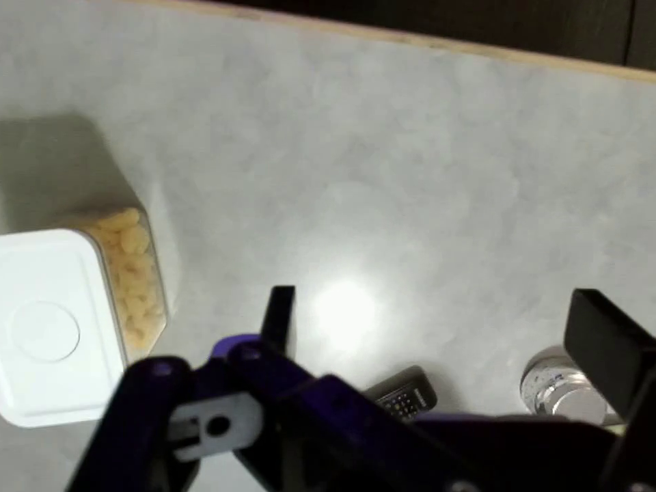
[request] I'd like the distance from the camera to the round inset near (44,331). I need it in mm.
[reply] 392 millimeters
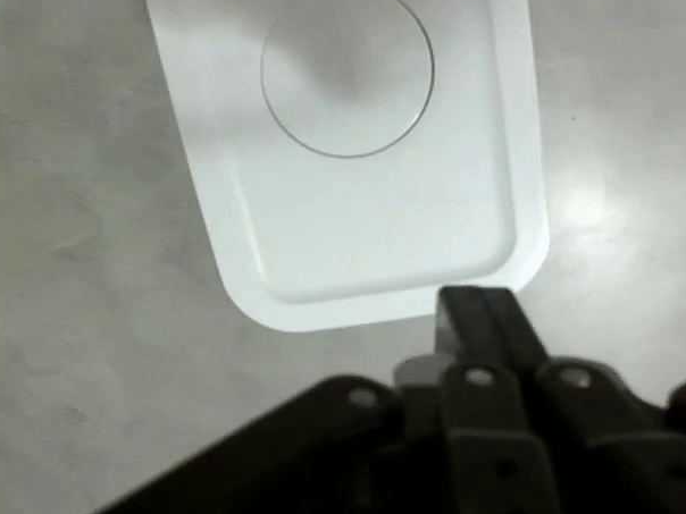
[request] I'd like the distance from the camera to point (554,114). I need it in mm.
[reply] 409 millimeters
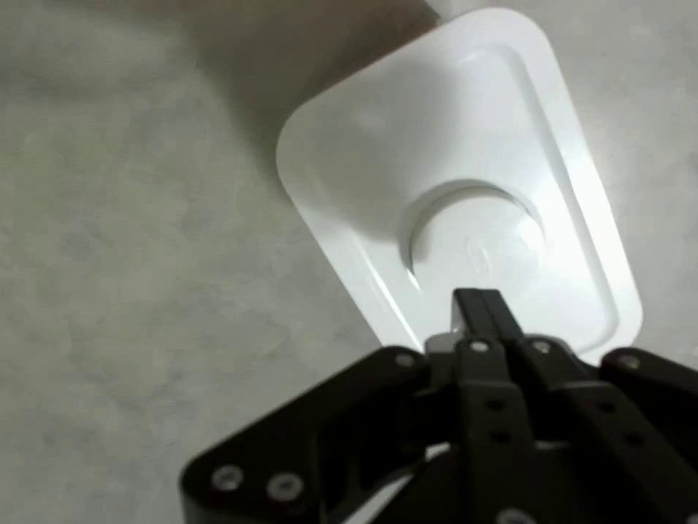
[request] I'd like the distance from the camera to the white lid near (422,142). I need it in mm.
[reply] 197 millimeters
